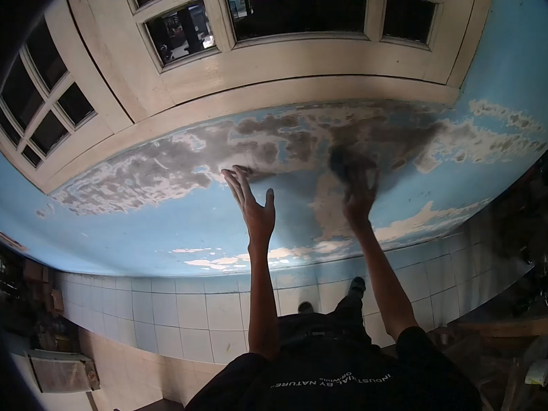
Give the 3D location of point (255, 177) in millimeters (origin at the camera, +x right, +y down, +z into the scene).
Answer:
(-44, -66, 493)

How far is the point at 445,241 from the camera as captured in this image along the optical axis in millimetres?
1407

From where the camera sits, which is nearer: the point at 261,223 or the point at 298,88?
the point at 298,88

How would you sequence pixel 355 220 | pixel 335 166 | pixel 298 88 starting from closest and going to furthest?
pixel 298 88 < pixel 335 166 < pixel 355 220

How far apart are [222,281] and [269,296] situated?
132.2 centimetres

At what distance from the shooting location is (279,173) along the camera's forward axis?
0.476m

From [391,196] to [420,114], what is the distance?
372mm

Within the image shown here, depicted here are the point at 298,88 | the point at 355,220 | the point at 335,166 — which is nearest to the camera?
the point at 298,88

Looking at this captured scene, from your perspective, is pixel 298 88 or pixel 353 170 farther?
pixel 353 170

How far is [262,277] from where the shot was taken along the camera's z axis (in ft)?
1.403

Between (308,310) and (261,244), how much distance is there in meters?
1.152

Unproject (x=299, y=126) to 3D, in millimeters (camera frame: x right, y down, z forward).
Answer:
(42, -139, 349)

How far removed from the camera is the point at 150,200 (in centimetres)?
52.7

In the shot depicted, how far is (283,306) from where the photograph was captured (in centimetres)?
141.9

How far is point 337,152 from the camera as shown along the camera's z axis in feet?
1.345

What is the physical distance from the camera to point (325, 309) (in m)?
1.387

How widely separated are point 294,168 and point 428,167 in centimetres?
38.0

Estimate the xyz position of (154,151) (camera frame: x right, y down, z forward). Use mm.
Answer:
(-239, -106, 361)

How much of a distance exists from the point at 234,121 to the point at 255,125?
3.7cm

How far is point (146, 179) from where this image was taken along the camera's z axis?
43.7 cm

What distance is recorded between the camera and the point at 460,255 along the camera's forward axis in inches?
49.93

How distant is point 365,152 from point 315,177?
0.451 ft
